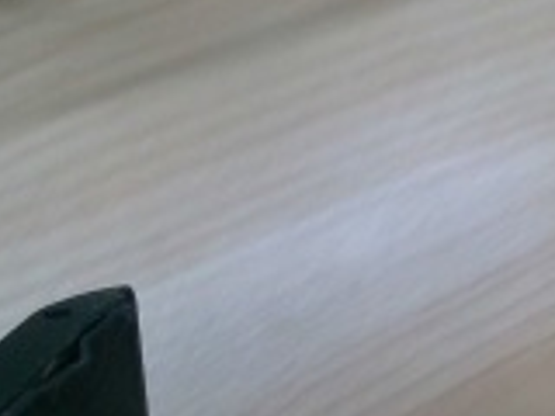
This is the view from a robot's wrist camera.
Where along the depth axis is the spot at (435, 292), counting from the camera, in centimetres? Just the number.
14.4
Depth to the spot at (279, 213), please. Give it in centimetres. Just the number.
15.3
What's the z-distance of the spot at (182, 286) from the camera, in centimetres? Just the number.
14.3
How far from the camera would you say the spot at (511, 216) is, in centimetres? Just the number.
15.4
